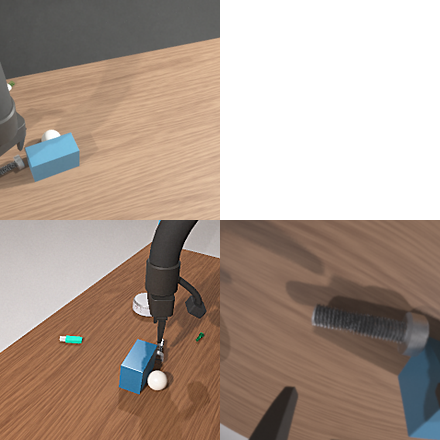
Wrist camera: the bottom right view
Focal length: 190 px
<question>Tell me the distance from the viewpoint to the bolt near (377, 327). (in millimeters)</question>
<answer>The bolt near (377, 327) sits about 117 mm away.</answer>
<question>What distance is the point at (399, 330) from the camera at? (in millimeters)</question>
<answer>116 mm, roughly.</answer>
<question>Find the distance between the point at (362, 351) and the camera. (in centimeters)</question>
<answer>Looks like 15.2 cm.</answer>
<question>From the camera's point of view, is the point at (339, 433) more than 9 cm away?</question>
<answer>yep</answer>
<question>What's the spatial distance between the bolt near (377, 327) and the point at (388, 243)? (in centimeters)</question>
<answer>It's about 5.7 cm.</answer>
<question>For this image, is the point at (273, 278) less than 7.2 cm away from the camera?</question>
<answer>nope</answer>
